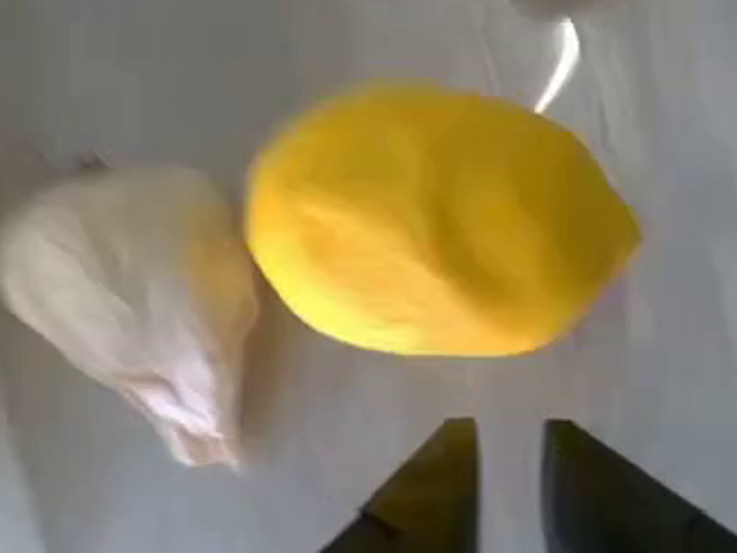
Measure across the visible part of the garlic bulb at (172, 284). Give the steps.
True size: about 4.1 cm
Opposite edges: (90, 377), (234, 215)
Size in pixels = sqrt((234 - 90)^2 + (377 - 215)^2) = 217 px
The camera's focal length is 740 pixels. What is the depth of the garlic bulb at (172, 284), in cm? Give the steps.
Depth = focal length * true size / size in pixels = 740 * 4.1 / 217 = 14.0 cm
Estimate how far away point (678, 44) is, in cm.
15.0
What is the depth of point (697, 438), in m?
0.15
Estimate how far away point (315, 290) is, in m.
0.12
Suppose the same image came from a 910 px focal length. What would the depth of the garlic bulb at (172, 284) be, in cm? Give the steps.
Depth = focal length * true size / size in pixels = 910 * 4.1 / 217 = 17.2 cm
